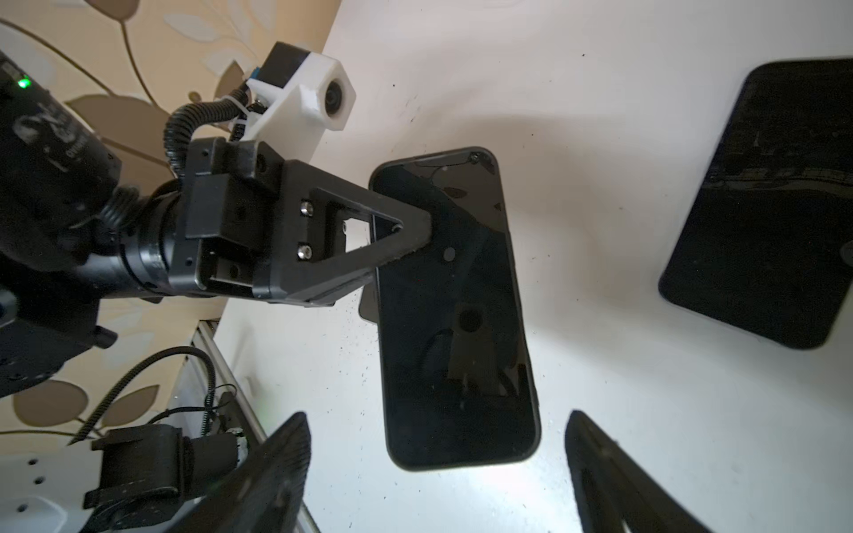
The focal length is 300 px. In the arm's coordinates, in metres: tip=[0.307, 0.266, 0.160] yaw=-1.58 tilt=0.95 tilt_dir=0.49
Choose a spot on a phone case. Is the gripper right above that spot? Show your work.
Phone case: pixel (462, 466)
Spot straight below the gripper: (502, 410)
Gap right in the image ≈ -0.020 m
Gap up in the image ≈ -0.023 m
Image right, in the arm's axes = (cos(yaw), sin(yaw)) = (cos(-1.58), sin(-1.58)) = (-0.009, -1.000)
Image up, in the arm's axes = (-sin(yaw), cos(yaw)) = (1.000, -0.009)
Move = gap right × image right + gap up × image up = -0.020 × (-0.009, -1.000) + (-0.023) × (1.000, -0.009) = (-0.023, 0.020) m
Target = tip + move = (0.307, 0.266) + (-0.023, 0.020) = (0.284, 0.286) m
Distance to move = √((-0.023)² + 0.020²) = 0.030 m
Lined up (within 0.02 m)? 0.030 ≥ 0.02, so no
